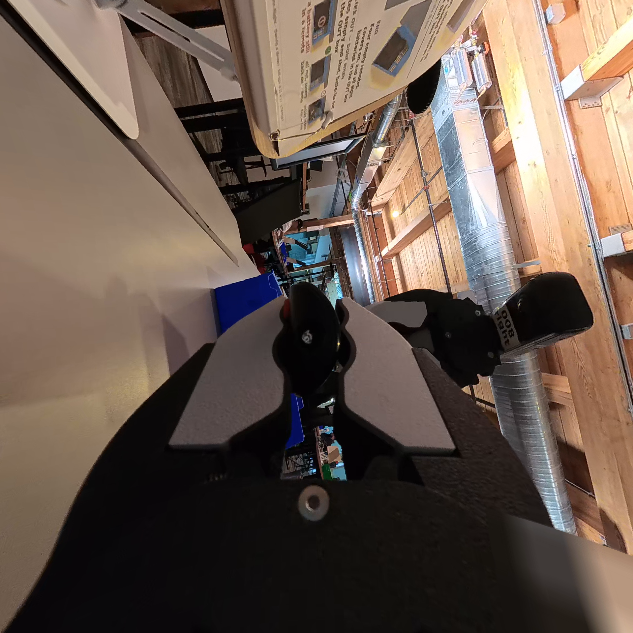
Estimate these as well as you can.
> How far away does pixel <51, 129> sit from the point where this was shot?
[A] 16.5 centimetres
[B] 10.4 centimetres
[A] 16.5 centimetres
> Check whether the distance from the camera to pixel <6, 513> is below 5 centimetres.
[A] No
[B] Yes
[A] No
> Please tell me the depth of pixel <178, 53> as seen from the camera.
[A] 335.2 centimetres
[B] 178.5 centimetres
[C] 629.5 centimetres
[A] 335.2 centimetres
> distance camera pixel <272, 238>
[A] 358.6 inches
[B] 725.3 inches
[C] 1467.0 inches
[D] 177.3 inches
[D] 177.3 inches
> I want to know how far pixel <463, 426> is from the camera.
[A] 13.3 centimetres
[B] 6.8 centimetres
[B] 6.8 centimetres
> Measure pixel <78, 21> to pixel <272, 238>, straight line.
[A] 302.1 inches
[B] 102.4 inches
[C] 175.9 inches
[C] 175.9 inches
